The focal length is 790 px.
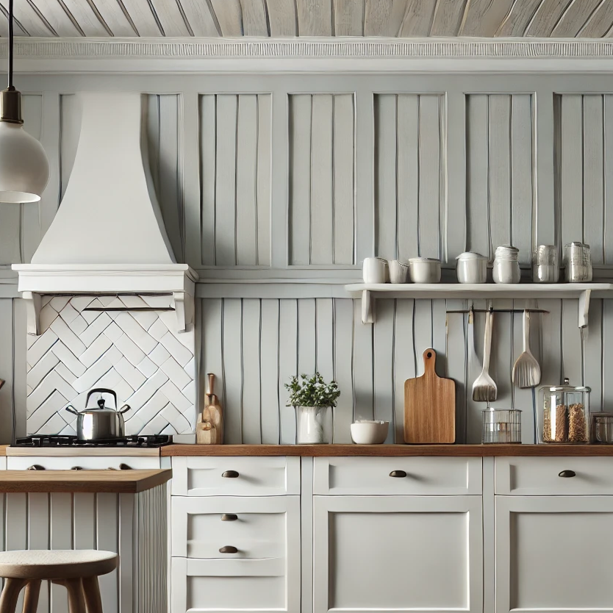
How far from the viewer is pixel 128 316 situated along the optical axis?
3979 mm

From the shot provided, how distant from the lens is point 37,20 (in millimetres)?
3809

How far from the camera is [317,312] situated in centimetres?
401

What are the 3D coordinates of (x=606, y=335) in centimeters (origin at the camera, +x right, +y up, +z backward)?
(150, -15, -398)

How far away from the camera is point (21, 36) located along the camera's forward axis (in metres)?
4.01

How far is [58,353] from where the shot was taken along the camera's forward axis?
3.97m

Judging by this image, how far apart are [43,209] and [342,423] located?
188 centimetres

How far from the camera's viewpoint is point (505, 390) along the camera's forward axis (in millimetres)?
3953

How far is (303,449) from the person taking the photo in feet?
11.6

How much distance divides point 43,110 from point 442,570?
2.97 m

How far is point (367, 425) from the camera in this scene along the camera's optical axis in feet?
12.2

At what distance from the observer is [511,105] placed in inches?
160

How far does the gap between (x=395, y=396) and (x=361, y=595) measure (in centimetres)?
97

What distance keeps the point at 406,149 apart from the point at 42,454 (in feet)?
7.52

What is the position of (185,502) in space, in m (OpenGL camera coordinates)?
(-0.54, -0.88, -3.54)

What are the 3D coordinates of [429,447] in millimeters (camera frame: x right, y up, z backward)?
(552, -632, -3549)

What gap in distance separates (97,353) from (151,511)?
153cm

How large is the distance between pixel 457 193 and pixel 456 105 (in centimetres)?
45
